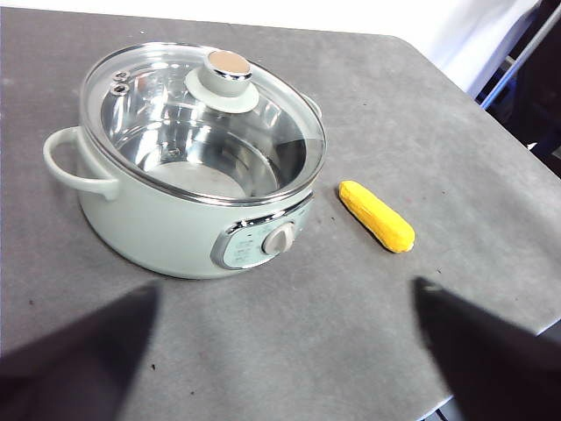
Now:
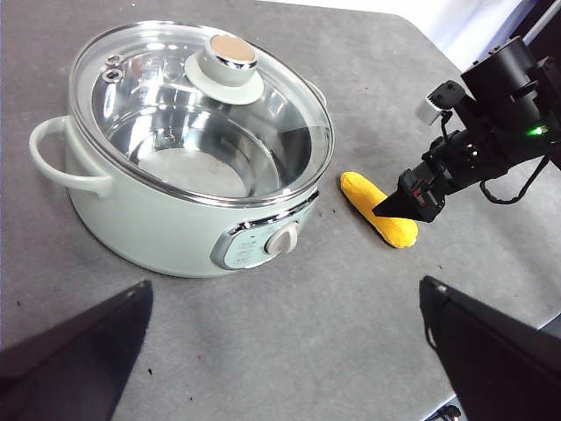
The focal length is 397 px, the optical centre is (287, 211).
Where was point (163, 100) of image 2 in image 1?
[168, 116]
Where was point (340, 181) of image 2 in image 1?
[338, 190]
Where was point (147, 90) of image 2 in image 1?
[153, 107]
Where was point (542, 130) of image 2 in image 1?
moved
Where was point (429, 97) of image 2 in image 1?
moved
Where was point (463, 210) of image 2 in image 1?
[461, 217]
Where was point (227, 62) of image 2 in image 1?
[224, 75]
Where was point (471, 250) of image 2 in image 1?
[470, 255]
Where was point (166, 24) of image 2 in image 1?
[169, 45]
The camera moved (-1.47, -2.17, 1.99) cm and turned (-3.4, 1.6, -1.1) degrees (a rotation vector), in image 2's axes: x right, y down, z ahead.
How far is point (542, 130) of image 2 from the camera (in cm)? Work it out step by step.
Same point in image 1: it moved, so can't triangulate
Depth by eye ≈ 36.9 cm
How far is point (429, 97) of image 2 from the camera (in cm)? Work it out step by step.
Same point in image 1: it moved, so can't triangulate
Depth by eye ≈ 41.4 cm
